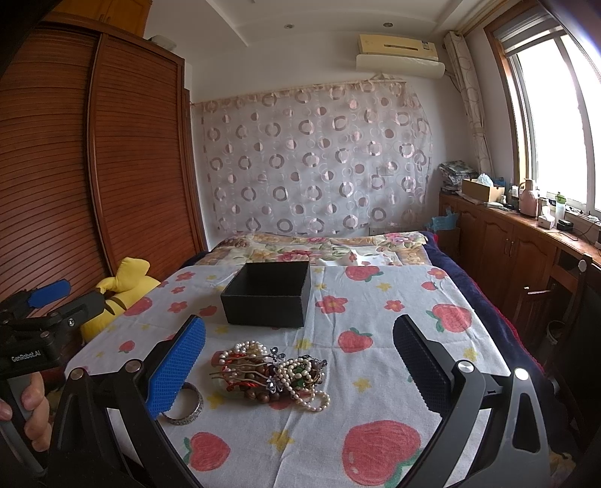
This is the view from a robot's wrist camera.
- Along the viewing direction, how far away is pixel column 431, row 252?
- 1.17m.
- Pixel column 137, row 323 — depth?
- 0.36m.
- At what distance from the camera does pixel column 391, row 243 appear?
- 1.35m.
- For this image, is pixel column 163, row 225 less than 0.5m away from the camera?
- No.
